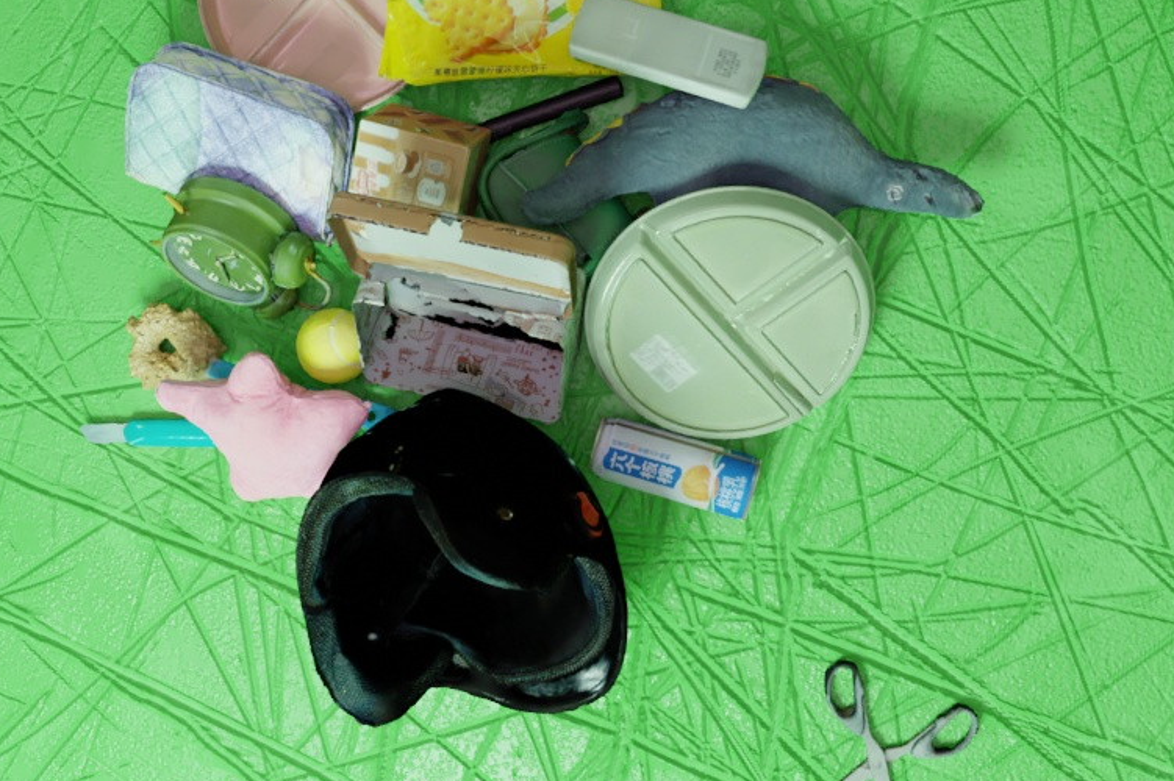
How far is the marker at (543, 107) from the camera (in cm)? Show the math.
Edges: (487, 131), (623, 84)
Physical size parallel to the image plane ≈ 12.1 cm
Apparent size = sqrt((623 - 487)^2 + (131 - 84)^2) = 144 px
Focal length ≈ 1430 px
Depth = focal length * physical size / apparent size = 1430 * 12.1 / 144 = 120.2 cm
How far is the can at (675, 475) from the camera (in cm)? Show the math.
Edges: (594, 444), (753, 491)
Physical size parallel to the image plane ≈ 13.7 cm
Apparent size = sqrt((753 - 594)^2 + (491 - 444)^2) = 166 px
Depth = focal length * physical size / apparent size = 1430 * 13.7 / 166 = 118.0 cm
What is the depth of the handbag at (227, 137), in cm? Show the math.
Edges: (126, 101), (348, 173)
Physical size parallel to the image plane ≈ 19.9 cm
Apparent size = sqrt((348 - 126)^2 + (173 - 101)^2) = 233 px
Depth = focal length * physical size / apparent size = 1430 * 19.9 / 233 = 122.1 cm
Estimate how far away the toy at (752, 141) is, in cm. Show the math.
Edges: (521, 207), (982, 198)
Physical size parallel to the image plane ≈ 36.4 cm
Apparent size = sqrt((982 - 521)^2 + (207 - 198)^2) = 461 px
Depth = focal length * physical size / apparent size = 1430 * 36.4 / 461 = 112.9 cm
